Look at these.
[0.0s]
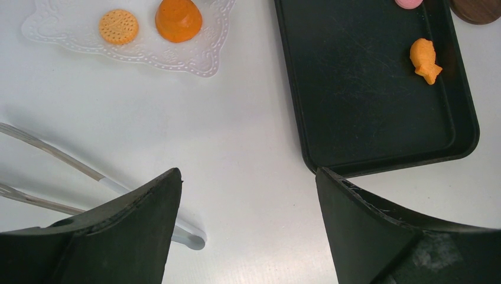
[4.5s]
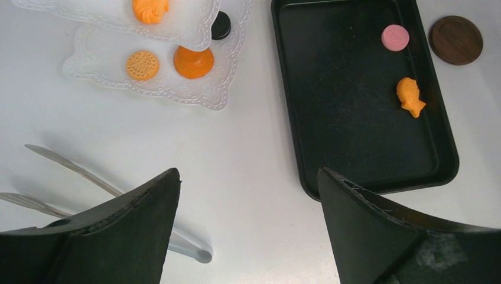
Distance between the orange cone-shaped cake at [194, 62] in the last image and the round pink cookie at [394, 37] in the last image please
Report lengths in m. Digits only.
0.332

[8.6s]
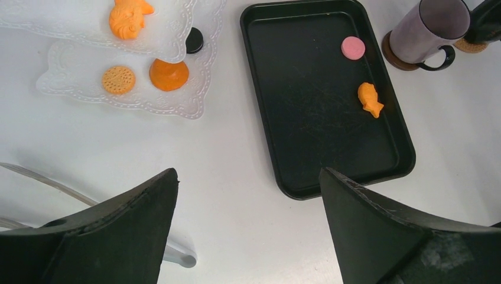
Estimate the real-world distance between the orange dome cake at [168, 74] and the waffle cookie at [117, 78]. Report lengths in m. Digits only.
0.079

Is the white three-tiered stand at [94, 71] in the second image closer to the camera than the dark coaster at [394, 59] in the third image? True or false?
True.

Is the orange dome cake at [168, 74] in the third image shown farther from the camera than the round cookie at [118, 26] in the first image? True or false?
True.

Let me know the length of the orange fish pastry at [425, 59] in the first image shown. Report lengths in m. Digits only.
0.065

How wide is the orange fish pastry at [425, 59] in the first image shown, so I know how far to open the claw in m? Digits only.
0.032

